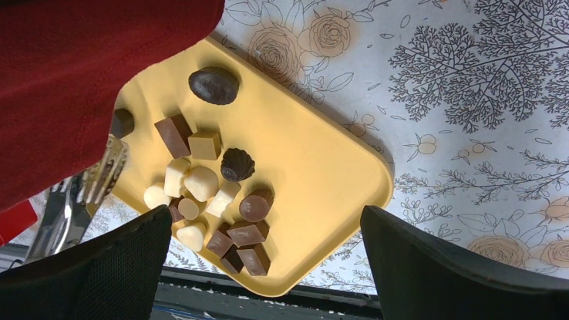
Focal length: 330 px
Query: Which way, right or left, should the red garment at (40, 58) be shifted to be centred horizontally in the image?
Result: Right
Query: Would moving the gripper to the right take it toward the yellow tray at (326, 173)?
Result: Yep
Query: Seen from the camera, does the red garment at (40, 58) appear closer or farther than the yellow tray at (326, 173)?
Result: Closer
